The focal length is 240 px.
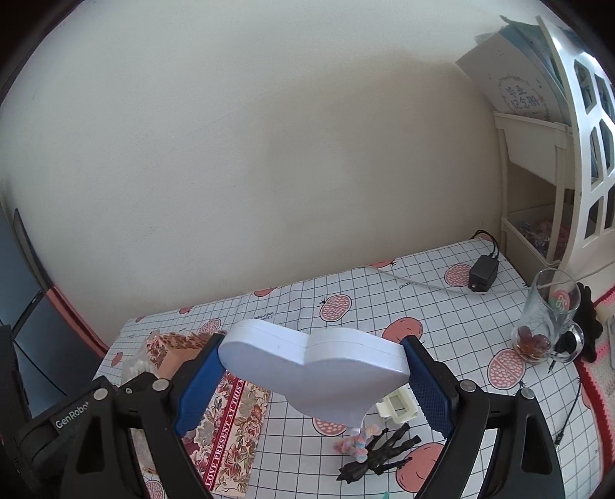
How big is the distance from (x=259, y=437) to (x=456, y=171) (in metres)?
0.644

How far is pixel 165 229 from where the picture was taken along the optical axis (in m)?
0.585

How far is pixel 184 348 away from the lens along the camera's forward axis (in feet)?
1.295

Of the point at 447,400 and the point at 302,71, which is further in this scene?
the point at 302,71

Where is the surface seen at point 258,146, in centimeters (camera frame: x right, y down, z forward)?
(-11.4, -26.6, 44.8)

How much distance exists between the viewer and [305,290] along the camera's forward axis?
53.7cm

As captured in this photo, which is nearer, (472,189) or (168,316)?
(472,189)

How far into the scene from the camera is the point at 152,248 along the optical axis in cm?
62.7

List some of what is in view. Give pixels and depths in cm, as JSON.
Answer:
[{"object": "white heart box", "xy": [313, 369], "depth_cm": 9.2}]

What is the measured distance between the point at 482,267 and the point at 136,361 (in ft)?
1.636

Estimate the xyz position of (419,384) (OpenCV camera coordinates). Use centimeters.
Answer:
(4.6, 4.8, 8.4)

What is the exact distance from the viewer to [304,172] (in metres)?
0.476

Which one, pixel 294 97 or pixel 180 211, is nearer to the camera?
pixel 294 97

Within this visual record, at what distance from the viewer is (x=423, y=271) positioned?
45.0 centimetres

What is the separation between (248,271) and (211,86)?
19.45 inches

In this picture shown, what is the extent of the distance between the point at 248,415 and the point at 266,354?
0.263 m

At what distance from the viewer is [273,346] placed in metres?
0.095

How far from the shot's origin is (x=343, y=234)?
0.554 metres
